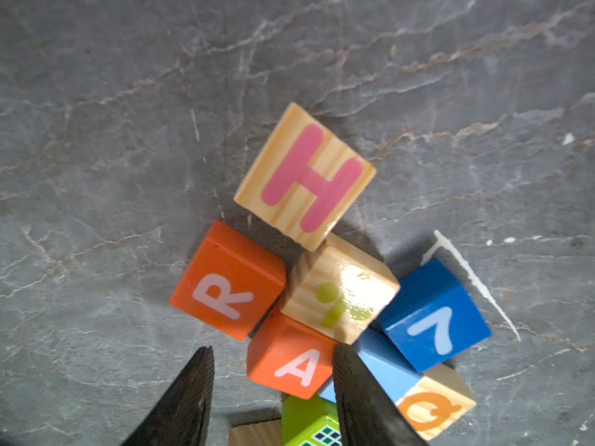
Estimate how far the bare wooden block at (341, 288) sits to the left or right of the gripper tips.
Right: 2 cm.

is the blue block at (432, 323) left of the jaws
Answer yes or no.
No.

